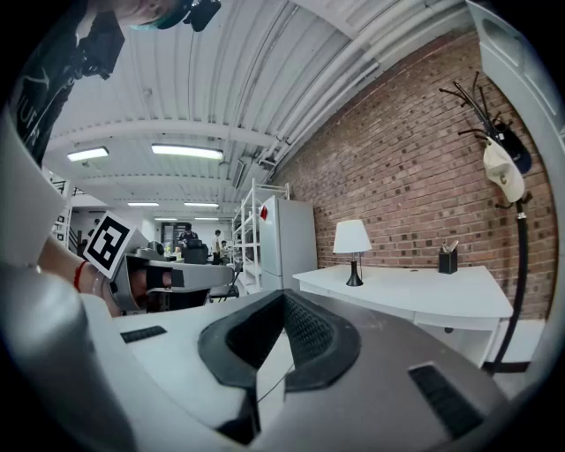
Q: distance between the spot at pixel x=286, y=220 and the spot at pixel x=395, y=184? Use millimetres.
Approximately 1071 millimeters.
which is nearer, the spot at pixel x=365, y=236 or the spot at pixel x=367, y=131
The spot at pixel x=365, y=236 sits closer.
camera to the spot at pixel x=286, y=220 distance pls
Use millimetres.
I'd say 1436 millimeters.
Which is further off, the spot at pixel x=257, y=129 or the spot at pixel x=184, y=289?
The spot at pixel x=257, y=129, by depth.
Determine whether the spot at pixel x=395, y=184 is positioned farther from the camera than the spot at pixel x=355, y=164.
no
